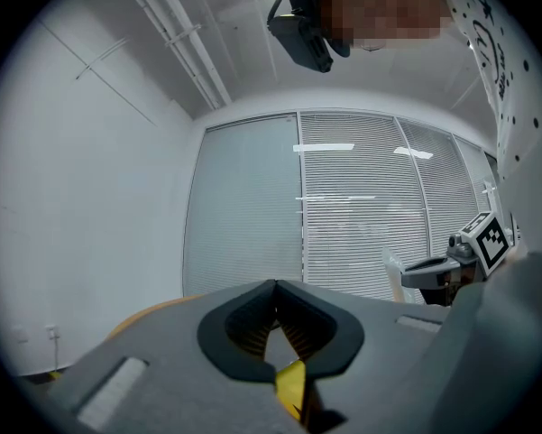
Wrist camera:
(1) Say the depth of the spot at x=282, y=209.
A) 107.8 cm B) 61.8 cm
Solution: A) 107.8 cm
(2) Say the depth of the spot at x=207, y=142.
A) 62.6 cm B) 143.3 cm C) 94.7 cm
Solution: B) 143.3 cm
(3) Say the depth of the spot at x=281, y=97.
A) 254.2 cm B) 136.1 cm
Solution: B) 136.1 cm
